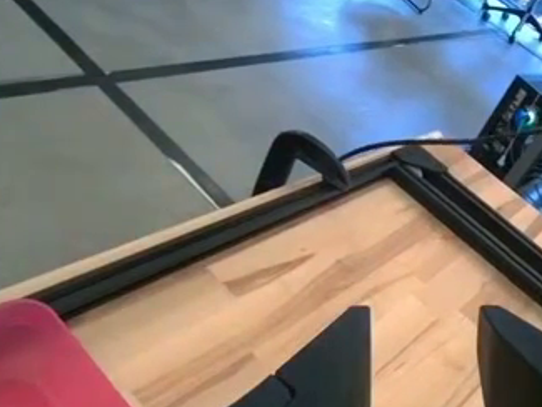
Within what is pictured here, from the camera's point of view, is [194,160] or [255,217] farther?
[194,160]

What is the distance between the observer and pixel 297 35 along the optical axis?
3135 millimetres

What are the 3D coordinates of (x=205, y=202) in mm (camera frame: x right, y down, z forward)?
(-205, 0, 1878)

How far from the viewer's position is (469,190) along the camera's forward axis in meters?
0.69

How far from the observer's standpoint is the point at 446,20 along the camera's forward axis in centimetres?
420.3

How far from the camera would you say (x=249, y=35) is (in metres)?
2.94

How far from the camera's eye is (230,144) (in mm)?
2167

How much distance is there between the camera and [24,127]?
1921 millimetres

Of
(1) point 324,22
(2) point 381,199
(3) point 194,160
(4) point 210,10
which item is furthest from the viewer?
(1) point 324,22

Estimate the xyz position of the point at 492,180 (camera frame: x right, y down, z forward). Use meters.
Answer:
(0.325, -0.035, 0.756)

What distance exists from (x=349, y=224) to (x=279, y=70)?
2.25m

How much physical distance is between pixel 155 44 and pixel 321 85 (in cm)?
78.3

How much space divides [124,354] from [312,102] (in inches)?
90.61

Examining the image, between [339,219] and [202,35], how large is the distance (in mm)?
2357

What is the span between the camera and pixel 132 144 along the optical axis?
2008 millimetres

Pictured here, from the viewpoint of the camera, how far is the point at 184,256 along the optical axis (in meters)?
0.48

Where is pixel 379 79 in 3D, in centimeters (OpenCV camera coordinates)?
(61.7, -70.2, 304.8)

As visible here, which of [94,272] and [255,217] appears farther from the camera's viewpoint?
[255,217]

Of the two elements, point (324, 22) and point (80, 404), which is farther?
point (324, 22)

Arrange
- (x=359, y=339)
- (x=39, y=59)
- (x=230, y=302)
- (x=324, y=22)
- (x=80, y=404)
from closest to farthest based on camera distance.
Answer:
(x=359, y=339)
(x=80, y=404)
(x=230, y=302)
(x=39, y=59)
(x=324, y=22)

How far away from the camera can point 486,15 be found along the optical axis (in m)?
4.61

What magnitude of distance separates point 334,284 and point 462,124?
2707mm

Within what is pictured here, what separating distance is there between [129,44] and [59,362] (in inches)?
92.13
